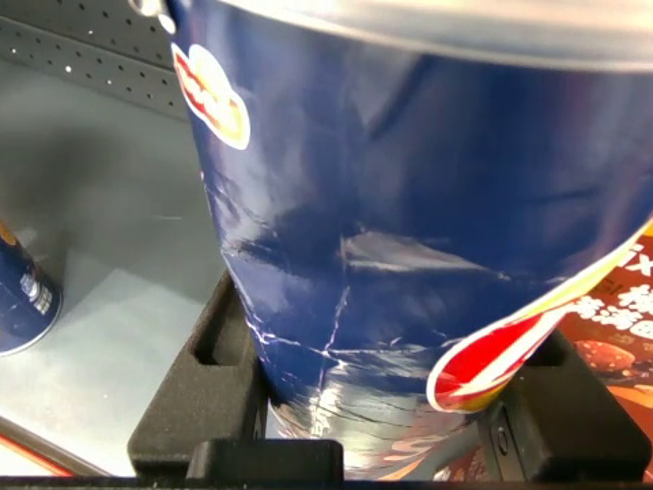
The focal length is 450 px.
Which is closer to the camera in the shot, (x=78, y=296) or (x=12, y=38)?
(x=78, y=296)

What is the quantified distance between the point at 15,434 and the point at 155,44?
313 mm

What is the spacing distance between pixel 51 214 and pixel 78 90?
0.17m

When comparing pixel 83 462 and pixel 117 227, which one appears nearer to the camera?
pixel 83 462

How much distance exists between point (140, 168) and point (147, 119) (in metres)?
0.07

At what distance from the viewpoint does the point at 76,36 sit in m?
0.42

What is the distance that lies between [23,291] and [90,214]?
103 mm

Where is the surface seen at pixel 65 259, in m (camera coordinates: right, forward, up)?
(-0.200, 0.346, -0.011)

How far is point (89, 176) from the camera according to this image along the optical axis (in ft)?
1.30

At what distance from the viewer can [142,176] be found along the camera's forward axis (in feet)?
1.31

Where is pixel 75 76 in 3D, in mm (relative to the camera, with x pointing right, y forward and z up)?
(-255, 457, 171)

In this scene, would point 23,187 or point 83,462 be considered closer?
point 83,462

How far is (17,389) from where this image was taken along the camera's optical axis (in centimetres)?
28.6

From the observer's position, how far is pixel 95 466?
26.2cm

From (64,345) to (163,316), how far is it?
0.07m

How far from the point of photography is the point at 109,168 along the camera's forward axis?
40.4cm

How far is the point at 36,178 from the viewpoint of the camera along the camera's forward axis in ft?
1.29

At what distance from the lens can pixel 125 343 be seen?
30.8 cm

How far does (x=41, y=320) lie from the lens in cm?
30.4

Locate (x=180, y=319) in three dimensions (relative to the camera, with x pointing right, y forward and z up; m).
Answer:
(-0.104, 0.322, -0.053)

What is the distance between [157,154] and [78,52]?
0.13 metres
